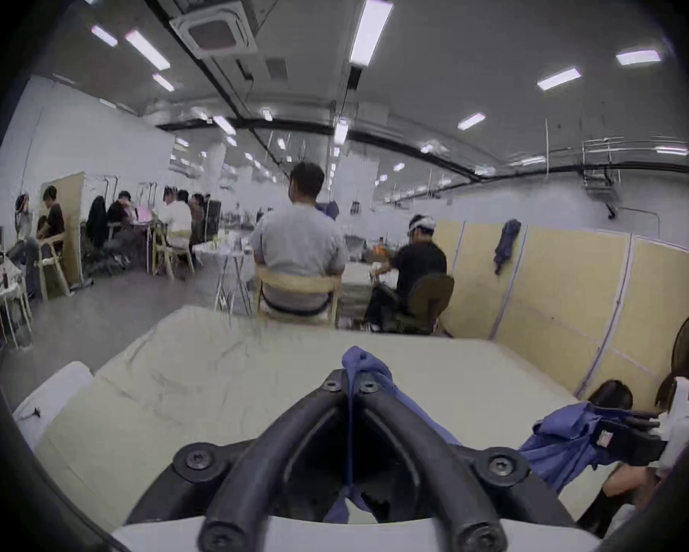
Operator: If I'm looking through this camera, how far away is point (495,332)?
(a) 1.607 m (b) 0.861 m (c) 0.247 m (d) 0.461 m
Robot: (a) 1.607 m
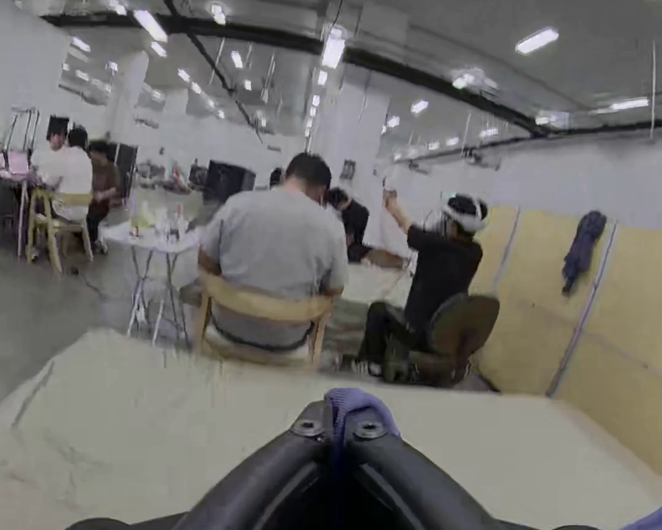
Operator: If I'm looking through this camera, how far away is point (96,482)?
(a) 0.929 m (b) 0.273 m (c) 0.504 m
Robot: (c) 0.504 m
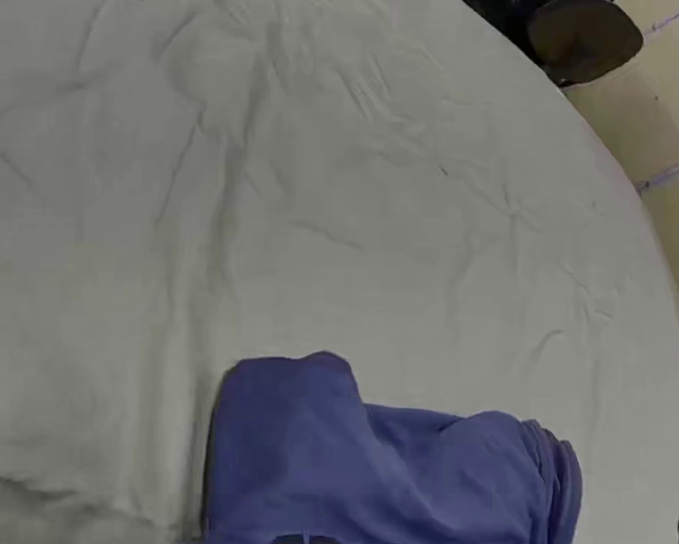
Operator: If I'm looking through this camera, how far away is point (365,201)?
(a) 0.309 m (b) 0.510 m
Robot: (a) 0.309 m
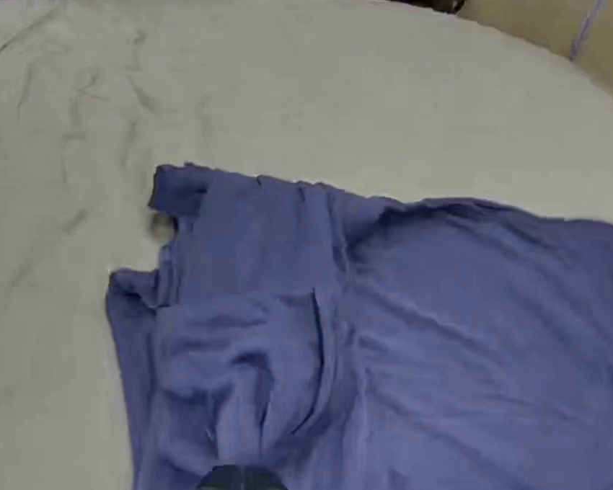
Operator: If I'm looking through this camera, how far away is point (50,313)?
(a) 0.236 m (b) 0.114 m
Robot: (a) 0.236 m
